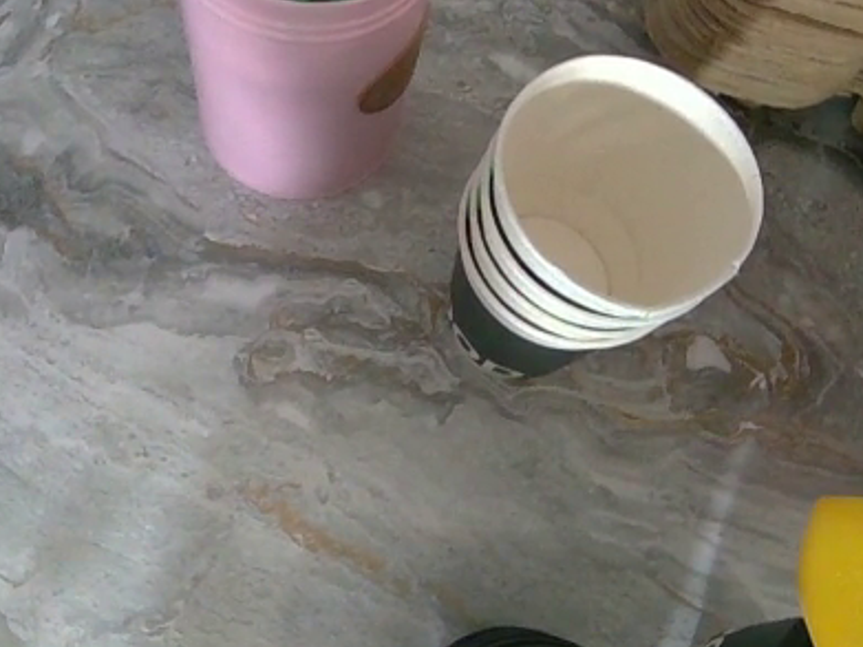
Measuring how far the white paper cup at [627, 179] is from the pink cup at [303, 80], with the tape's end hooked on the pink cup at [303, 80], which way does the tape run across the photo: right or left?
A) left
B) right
B
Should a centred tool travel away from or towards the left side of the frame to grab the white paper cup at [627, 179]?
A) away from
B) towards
A
